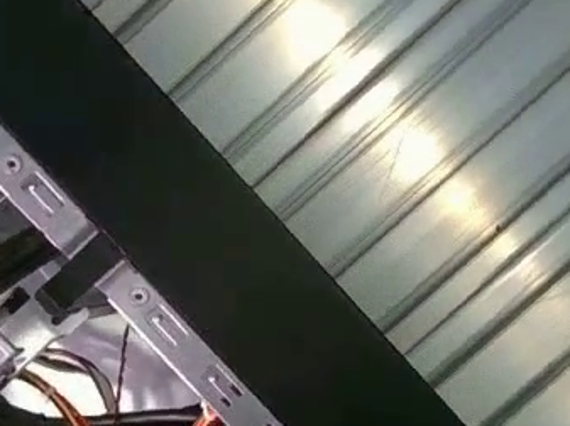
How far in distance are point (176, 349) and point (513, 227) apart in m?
0.24

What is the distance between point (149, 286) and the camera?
176mm

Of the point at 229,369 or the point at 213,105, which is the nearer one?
the point at 229,369

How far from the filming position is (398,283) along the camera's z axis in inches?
13.95

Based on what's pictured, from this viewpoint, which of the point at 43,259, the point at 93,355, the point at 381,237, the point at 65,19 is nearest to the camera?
the point at 65,19

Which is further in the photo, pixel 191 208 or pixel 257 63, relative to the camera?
pixel 257 63

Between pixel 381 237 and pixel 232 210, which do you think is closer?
pixel 232 210

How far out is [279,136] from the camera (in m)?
0.35

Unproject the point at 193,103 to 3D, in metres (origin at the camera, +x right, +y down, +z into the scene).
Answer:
(-0.047, -0.055, 0.346)

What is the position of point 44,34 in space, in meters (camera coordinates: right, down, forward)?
(-0.060, -0.044, 0.170)

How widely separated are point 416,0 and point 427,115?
0.06 metres

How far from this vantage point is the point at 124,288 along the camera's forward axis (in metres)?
0.18

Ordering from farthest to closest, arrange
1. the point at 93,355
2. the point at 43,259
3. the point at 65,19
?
the point at 93,355 → the point at 43,259 → the point at 65,19

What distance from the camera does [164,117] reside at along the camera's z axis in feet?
0.56

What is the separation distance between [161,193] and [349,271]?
0.20m

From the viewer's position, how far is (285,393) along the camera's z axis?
175mm

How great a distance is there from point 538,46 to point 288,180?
144mm

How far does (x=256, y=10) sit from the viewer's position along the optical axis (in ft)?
1.14

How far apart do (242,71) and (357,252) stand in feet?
0.36

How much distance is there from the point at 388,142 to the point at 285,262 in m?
0.19

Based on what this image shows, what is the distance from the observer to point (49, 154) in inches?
6.73

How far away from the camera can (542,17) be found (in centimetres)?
35.8

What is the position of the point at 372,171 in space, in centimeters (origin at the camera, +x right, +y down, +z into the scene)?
(4.5, -2.1, 35.3)
